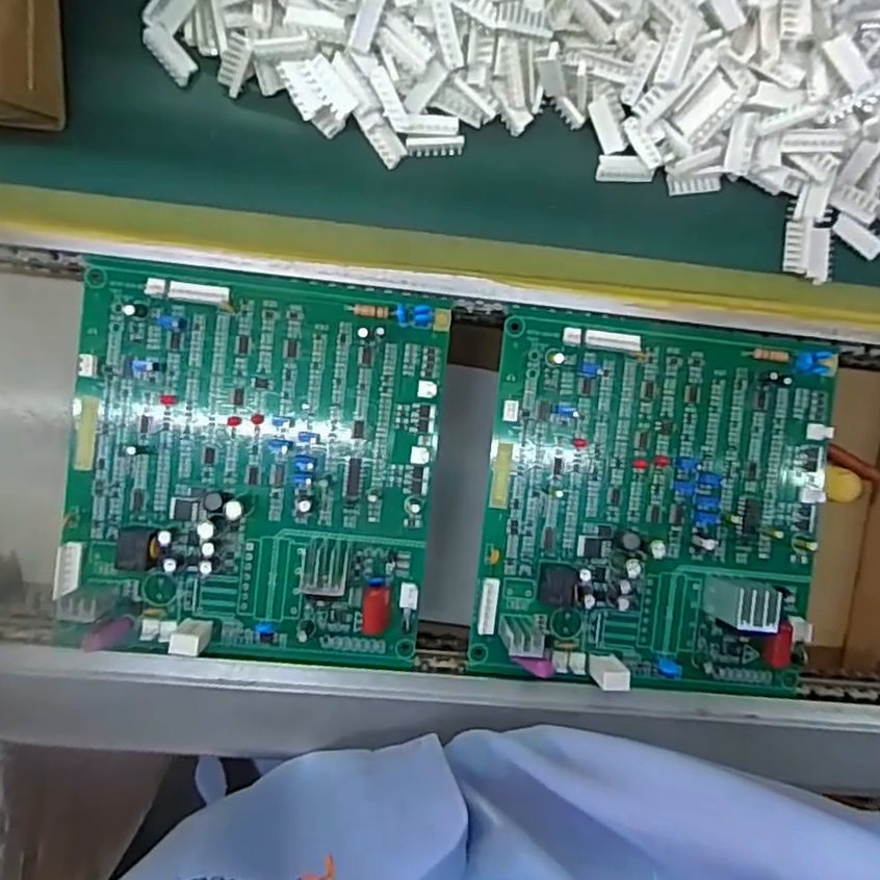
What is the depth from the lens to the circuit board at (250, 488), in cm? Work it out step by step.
Edge pixels: (265, 275), (227, 657)
Actual size across the line of sight: about 18.6 cm
Size in pixels = sqrt((265 - 227)^2 + (657 - 275)^2) = 384 px
Focal length: about 670 px
Distance = focal length * actual size / size in pixels = 670 * 18.6 / 384 = 32.5 cm
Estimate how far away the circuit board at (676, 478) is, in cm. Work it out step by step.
Edge pixels: (674, 326), (633, 686)
Actual size across the line of sight: about 18.7 cm
Size in pixels = sqrt((674 - 633)^2 + (686 - 326)^2) = 362 px
Distance = focal length * actual size / size in pixels = 670 * 18.7 / 362 = 34.6 cm
